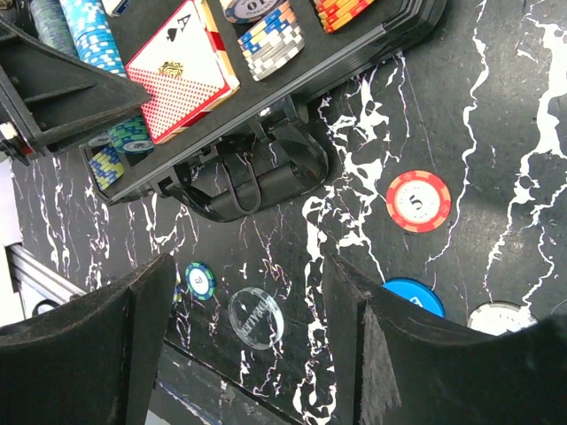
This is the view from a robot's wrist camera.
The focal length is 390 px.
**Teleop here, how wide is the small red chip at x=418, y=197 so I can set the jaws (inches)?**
1.5

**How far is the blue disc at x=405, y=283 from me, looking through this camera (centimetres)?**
25.7

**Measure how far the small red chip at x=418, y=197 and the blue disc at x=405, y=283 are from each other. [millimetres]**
60

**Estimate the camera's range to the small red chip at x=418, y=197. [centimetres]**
24.0

